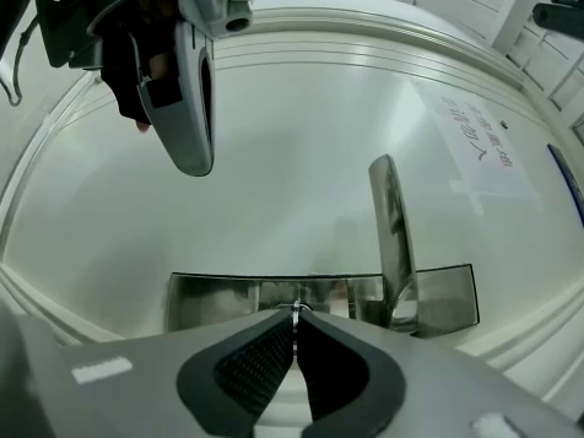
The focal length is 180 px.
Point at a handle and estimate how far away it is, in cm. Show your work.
Location: (389, 230)
Opposite edges: (379, 245), (409, 242)
Apparent size = √((409 − 379)² + (245 − 242)²) = 30 px
Real size ≈ 2.1 cm
Depth = focal length × real size ÷ apparent size = 180 × 2.1 ÷ 30 = 12.6 cm
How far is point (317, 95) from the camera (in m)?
0.29
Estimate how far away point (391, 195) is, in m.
0.13
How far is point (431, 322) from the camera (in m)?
0.15
